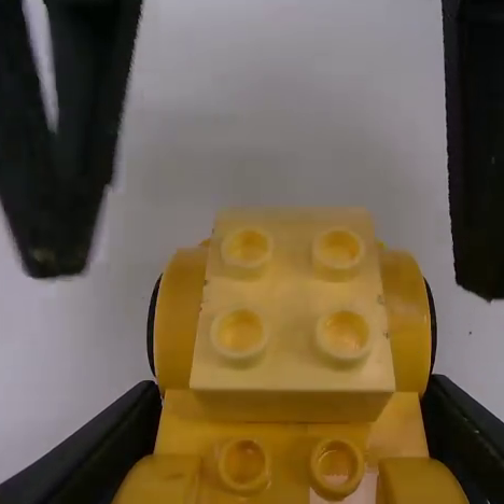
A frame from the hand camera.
Would you say the pale yellow block @ (291,326) is less than 8 cm from the gripper's fingertips?
[A] Yes
[B] No
A
